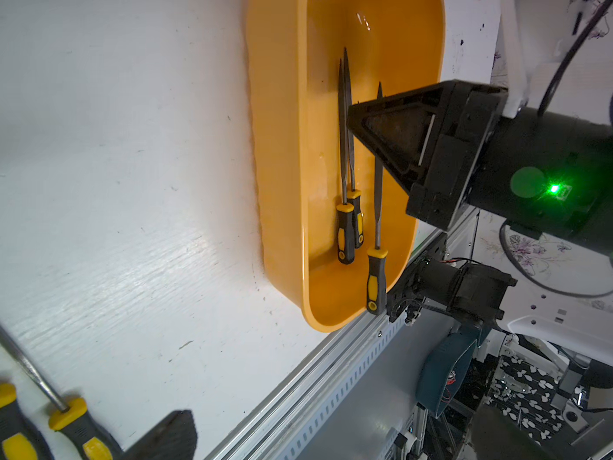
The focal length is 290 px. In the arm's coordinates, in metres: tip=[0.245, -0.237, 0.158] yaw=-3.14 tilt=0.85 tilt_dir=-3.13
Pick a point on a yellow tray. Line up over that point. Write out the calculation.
Yellow tray: pixel (391, 33)
Spot straight below the gripper: (157, 269)
Gap right in the picture ≈ 0.215 m
Gap up in the picture ≈ 0.138 m
Picture right, in the arm's axes = (cos(yaw), sin(yaw)) = (cos(-3.14), sin(-3.14)) = (-1.000, -0.002)
Picture up, in the arm's axes = (-sin(yaw), cos(yaw)) = (0.002, -1.000)
Move = gap right * picture right + gap up * picture up = 0.215 * (-1.000, -0.002) + 0.138 * (0.002, -1.000) = (-0.215, -0.138) m
Goal = tip + move = (0.245, -0.237) + (-0.215, -0.138) = (0.030, -0.375) m
Length of the move = sqrt((-0.215)^2 + (-0.138)^2) = 0.255 m
Lined up before the move (within 0.02 m)? 0.255 >= 0.02, so no
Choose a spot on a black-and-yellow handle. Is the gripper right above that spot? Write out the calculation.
Black-and-yellow handle: pixel (23, 451)
Spot straight below the gripper: (157, 269)
Gap right in the picture ≈ -0.084 m
Gap up in the picture ≈ -0.063 m
Picture right, in the arm's axes = (cos(yaw), sin(yaw)) = (cos(-3.14), sin(-3.14)) = (-1.000, -0.002)
Picture up, in the arm's axes = (-sin(yaw), cos(yaw)) = (0.002, -1.000)
Move = gap right * picture right + gap up * picture up = -0.084 * (-1.000, -0.002) + (-0.063) * (0.002, -1.000) = (0.084, 0.063) m
Goal = tip + move = (0.245, -0.237) + (0.084, 0.063) = (0.329, -0.174) m
Length of the move = sqrt(0.084^2 + 0.063^2) = 0.105 m
Lined up (within 0.02 m)? 0.105 >= 0.02, so no
